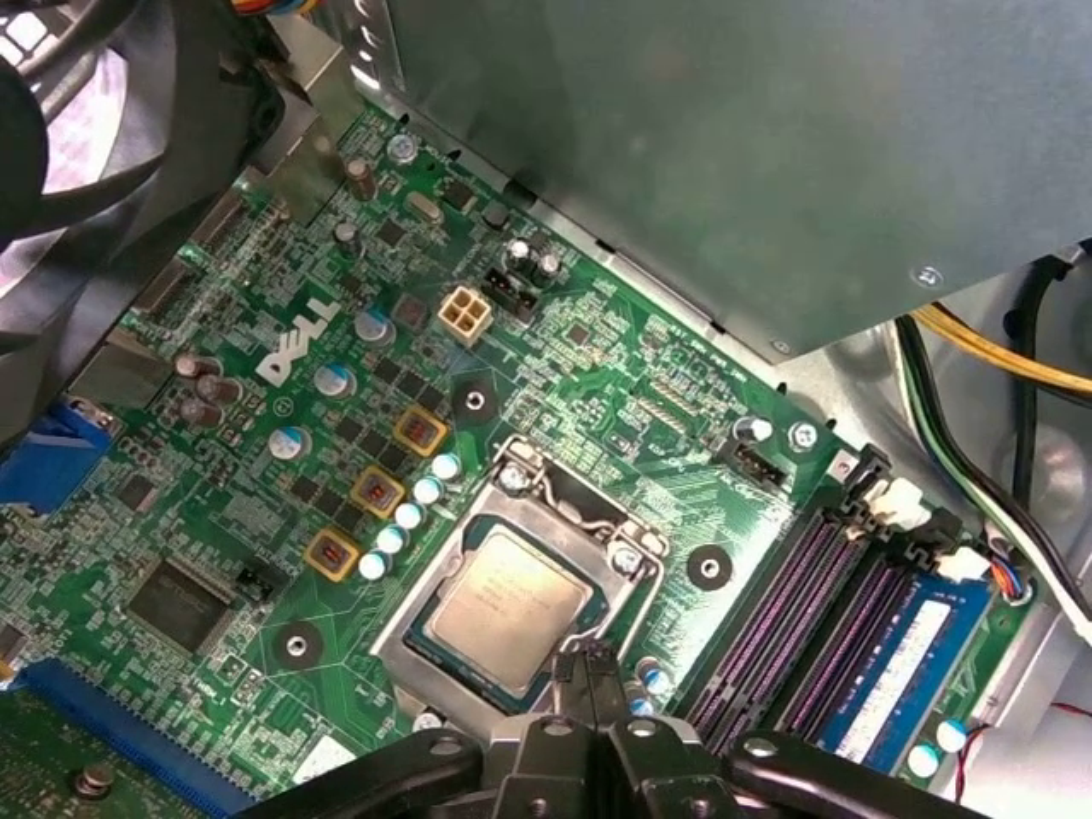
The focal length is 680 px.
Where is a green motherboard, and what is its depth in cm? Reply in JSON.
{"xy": [214, 495], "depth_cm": 16.8}
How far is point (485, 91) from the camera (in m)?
0.159
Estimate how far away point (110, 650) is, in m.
0.162
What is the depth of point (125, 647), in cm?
16.3
